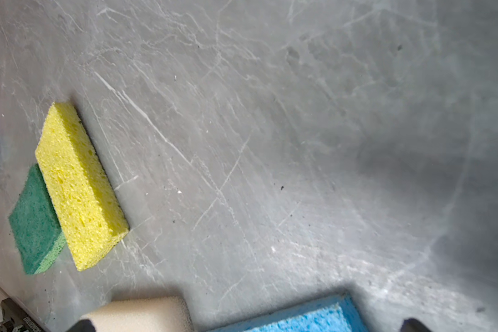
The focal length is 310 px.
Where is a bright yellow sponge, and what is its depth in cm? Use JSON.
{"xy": [94, 224], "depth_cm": 25.0}
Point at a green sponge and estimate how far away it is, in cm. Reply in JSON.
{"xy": [36, 230], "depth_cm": 31.4}
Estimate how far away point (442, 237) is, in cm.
12.1
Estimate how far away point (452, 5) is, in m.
0.111
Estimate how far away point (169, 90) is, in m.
0.203
